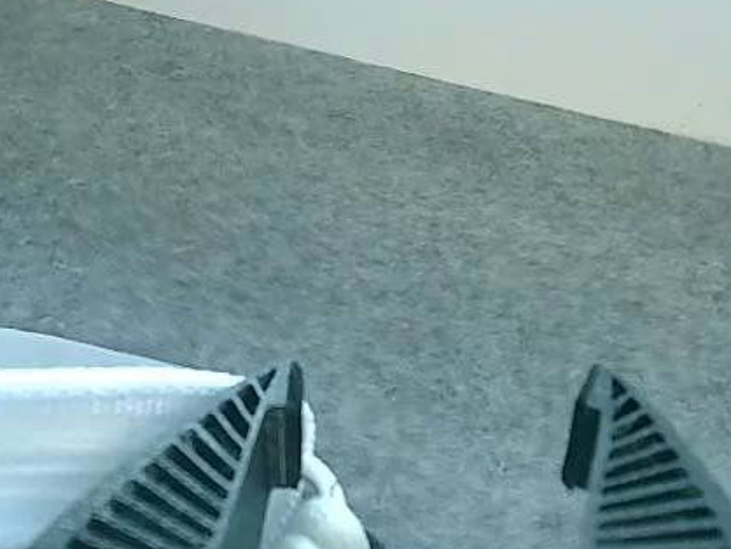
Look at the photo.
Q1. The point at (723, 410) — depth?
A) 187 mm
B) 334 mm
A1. B)

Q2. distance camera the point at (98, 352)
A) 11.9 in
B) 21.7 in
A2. A)

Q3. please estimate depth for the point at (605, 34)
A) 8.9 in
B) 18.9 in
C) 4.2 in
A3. B)

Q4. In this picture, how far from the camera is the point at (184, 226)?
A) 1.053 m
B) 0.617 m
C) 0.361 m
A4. C)

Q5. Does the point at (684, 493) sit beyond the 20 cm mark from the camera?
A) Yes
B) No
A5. B)

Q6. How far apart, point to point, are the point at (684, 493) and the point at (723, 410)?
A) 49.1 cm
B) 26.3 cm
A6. B)

